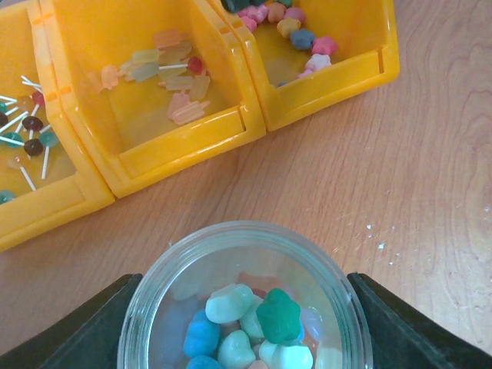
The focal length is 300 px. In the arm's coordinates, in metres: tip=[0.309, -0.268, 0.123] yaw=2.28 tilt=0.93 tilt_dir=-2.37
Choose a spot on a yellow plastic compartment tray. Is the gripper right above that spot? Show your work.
Yellow plastic compartment tray: at (72, 191)
Spot straight below the gripper: (255, 312)
Offset right in the image ≈ -0.123 m
Offset up in the image ≈ 0.076 m
Image right, in the arm's axes = (cos(yaw), sin(yaw)) = (cos(2.28), sin(2.28)) = (-0.651, 0.759)
Image up, in the arm's axes = (-sin(yaw), cos(yaw)) = (-0.759, -0.651)
Move = offset right * image right + offset up * image up = -0.123 * (-0.651, 0.759) + 0.076 * (-0.759, -0.651) = (0.022, -0.143) m
Target = tip + move = (0.309, -0.268) + (0.022, -0.143) = (0.331, -0.411) m
Length of the move = sqrt(0.022^2 + (-0.143)^2) = 0.145 m
Lined up (within 0.02 m)? 0.145 >= 0.02, so no
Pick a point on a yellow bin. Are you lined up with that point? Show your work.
Yellow bin: at (137, 147)
Spot straight below the gripper: (255, 312)
Offset right in the image ≈ -0.080 m
Offset up in the image ≈ 0.106 m
Image right, in the arm's axes = (cos(yaw), sin(yaw)) = (cos(2.28), sin(2.28)) = (-0.651, 0.759)
Image up, in the arm's axes = (-sin(yaw), cos(yaw)) = (-0.759, -0.651)
Move = offset right * image right + offset up * image up = -0.080 * (-0.651, 0.759) + 0.106 * (-0.759, -0.651) = (-0.028, -0.130) m
Target = tip + move = (0.309, -0.268) + (-0.028, -0.130) = (0.281, -0.398) m
Length of the move = sqrt((-0.028)^2 + (-0.130)^2) = 0.133 m
Lined up (within 0.02 m)? 0.133 >= 0.02, so no
